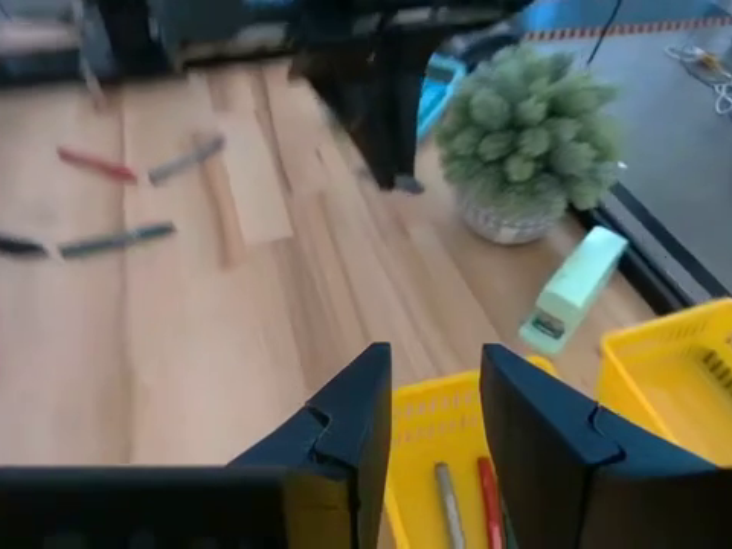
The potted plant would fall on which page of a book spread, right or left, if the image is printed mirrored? Left
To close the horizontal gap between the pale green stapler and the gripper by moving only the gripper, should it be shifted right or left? Right
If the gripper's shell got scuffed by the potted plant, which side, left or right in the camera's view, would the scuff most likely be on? Right
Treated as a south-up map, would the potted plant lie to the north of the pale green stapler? No
